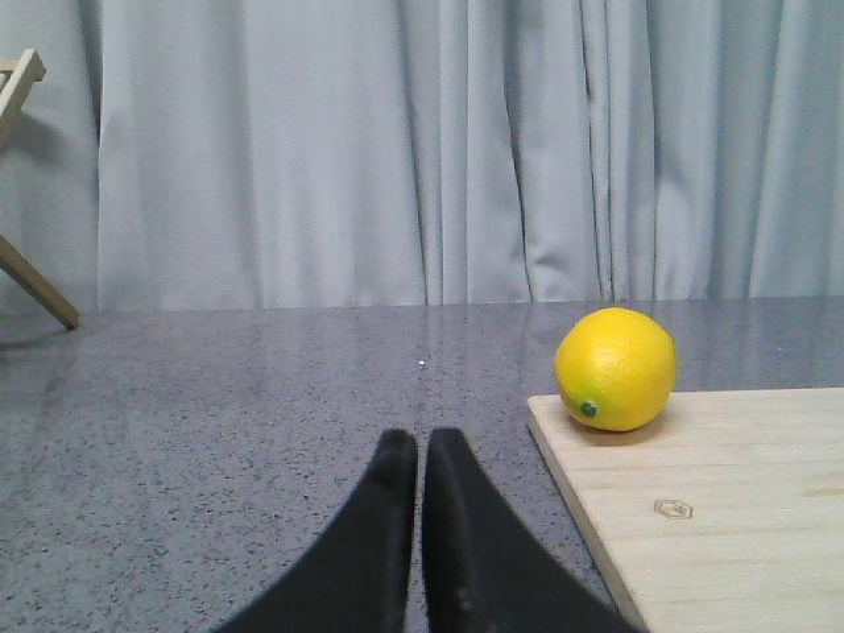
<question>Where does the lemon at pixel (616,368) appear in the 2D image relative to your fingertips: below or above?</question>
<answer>above</answer>
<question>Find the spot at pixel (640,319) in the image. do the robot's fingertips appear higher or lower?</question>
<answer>lower</answer>
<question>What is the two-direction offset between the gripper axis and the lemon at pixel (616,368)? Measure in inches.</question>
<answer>right: 4.2, down: 3.6</answer>
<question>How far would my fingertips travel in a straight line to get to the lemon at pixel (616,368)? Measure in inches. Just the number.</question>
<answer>10.1</answer>
